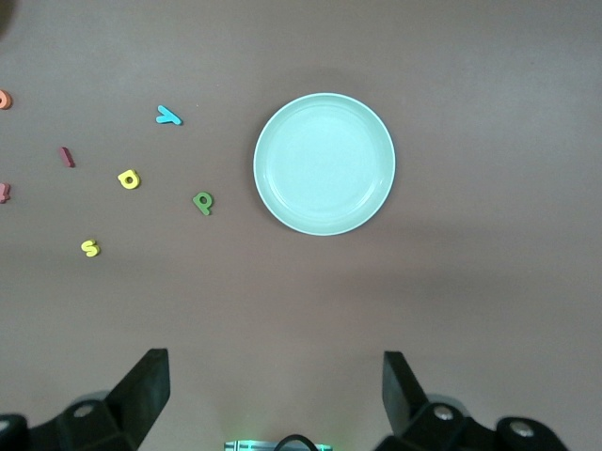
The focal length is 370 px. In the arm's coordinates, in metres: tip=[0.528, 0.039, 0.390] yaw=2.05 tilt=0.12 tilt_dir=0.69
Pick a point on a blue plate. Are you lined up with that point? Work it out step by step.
Blue plate: at (324, 152)
Going straight down, the gripper lands at: (286, 208)
Error right in the image: about 0.057 m
Error up in the image: about 0.079 m
Image right, in the arm's axes = (cos(yaw), sin(yaw)) = (cos(2.05), sin(2.05)) = (-0.461, 0.887)
Image up, in the arm's axes = (-sin(yaw), cos(yaw)) = (-0.887, -0.461)
Move = error right * image right + error up * image up = 0.057 * (-0.461, 0.887) + 0.079 * (-0.887, -0.461) = (-0.096, 0.014) m
New position = tip + move = (0.528, 0.039) + (-0.096, 0.014) = (0.432, 0.053) m
Length of the move = sqrt((-0.096)^2 + 0.014^2) = 0.097 m
Lined up (within 0.02 m)? 0.097 >= 0.02, so no
